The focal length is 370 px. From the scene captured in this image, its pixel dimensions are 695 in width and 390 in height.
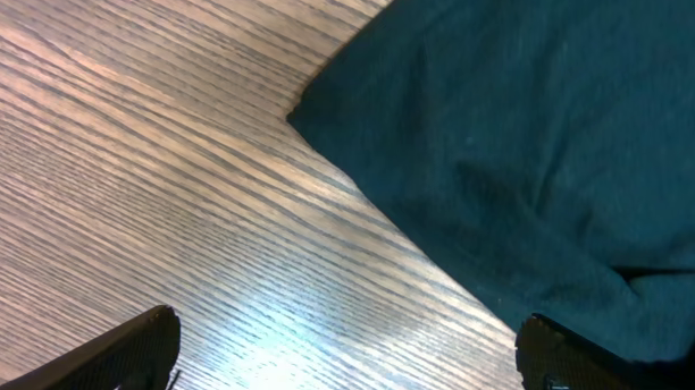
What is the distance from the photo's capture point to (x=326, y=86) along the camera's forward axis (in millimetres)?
166

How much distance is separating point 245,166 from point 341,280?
71 mm

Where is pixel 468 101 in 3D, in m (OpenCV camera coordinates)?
(0.054, -0.042, 0.165)

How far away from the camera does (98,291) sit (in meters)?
0.18

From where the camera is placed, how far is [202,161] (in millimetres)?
173

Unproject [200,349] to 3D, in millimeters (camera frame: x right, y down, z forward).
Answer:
(-74, 78, 186)

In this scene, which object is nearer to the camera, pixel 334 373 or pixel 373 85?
pixel 373 85

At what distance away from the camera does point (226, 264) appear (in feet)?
0.59

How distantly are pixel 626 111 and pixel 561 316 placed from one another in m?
0.10

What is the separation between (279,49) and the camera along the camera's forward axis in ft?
0.54

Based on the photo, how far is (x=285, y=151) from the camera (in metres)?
0.17

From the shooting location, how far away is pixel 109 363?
0.07m

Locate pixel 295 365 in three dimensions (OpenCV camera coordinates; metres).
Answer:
(-0.026, 0.086, 0.185)

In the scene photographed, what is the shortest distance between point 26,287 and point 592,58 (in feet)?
0.95

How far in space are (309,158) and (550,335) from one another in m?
0.12

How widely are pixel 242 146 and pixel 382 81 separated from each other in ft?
0.23

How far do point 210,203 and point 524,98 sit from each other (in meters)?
0.15

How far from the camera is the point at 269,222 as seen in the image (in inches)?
6.93

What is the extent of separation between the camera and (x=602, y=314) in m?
0.18
